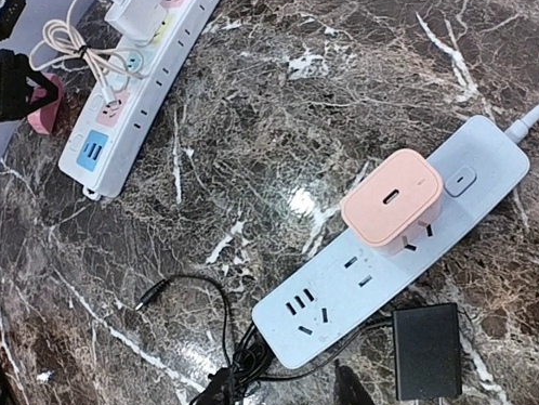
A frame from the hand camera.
**Is it left or right that the long white power strip located at (105,140) needs to move in order to be horizontally centred in the image?
[1] right
[2] left**
1

**The long white power strip located at (105,140) doesn't move. Which way, right or left, does the black adapter located at (425,331) need to travel in the image to reach it?
[1] left
[2] right**
1

**Image-frame direction for moving the pink plug-in charger located at (392,207) into line with the gripper: left or right?
[1] right
[2] left**
2

**Would carrying the pink plug-in charger located at (392,207) to the long white power strip located at (105,140) move it farther from the camera or closer to the camera?
[1] closer
[2] farther**
2

**From the camera's point of view, does the black adapter located at (425,331) need to move closer or farther to get to the long white power strip located at (105,140)?
[1] closer
[2] farther**
2

**Hey, if I want the gripper to keep clear of the pink plug-in charger located at (392,207), should it head down or up in the picture?
[1] down
[2] up**
1

**quick one: in the image, would the long white power strip located at (105,140) go down or up to get to the black adapter located at (425,331)?
[1] down
[2] up**
1

